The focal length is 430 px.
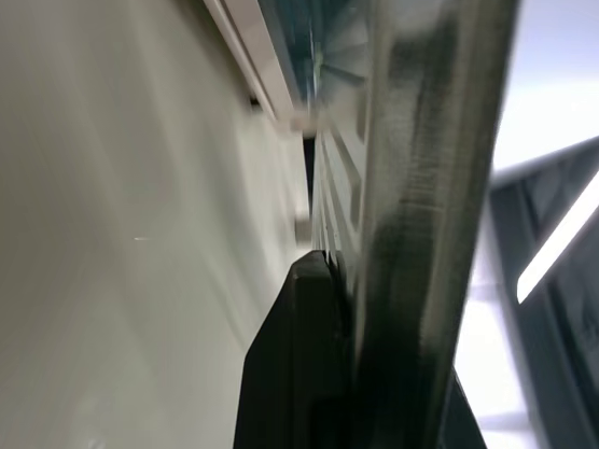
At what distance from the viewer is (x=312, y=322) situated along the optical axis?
0.217ft

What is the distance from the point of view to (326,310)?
6.8cm

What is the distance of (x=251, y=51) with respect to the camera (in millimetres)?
264

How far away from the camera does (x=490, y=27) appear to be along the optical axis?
0.154ft

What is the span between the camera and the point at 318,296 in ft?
0.23
